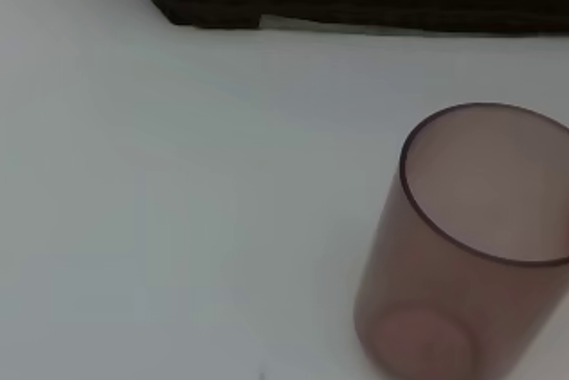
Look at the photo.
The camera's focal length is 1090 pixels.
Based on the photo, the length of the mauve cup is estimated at 11.3 centimeters.
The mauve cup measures 6.8 centimeters across.
